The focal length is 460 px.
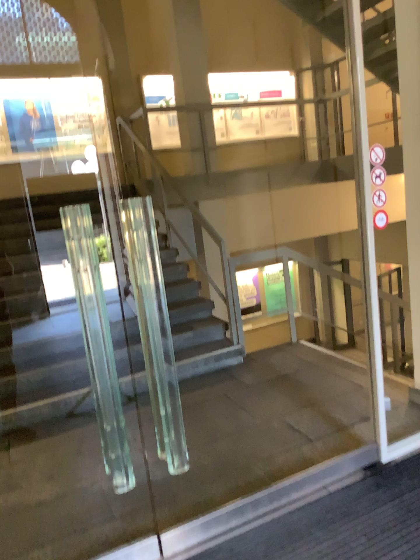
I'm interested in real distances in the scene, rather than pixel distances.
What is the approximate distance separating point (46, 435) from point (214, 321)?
181cm

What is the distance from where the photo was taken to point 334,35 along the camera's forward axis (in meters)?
4.23

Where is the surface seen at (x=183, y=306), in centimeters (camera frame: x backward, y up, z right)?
(-463, -32, -25)

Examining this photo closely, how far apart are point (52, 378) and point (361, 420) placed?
2.39 metres

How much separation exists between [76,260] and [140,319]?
0.34 metres

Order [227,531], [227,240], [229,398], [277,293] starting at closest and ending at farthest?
[227,531], [229,398], [227,240], [277,293]

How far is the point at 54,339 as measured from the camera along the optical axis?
4.01 metres

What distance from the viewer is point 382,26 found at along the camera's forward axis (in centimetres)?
373

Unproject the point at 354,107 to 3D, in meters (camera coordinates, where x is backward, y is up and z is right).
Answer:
(-2.19, 0.79, 0.69)

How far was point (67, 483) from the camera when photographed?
2.62m

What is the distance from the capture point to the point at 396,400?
10.2ft

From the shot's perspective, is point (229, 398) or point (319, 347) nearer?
point (229, 398)

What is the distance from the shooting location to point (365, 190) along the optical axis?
2264mm

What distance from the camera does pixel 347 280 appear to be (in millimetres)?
3588

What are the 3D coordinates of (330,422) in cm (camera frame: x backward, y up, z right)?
(-293, -94, 77)

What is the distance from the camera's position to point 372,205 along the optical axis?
7.65ft

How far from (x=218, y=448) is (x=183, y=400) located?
77cm

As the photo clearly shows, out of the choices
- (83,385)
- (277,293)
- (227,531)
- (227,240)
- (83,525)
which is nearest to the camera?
(227,531)

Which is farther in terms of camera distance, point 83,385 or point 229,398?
point 83,385

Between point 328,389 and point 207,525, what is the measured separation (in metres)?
1.54

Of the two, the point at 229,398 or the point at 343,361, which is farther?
the point at 343,361

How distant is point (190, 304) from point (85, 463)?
2.10m

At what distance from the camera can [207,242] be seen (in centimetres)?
403
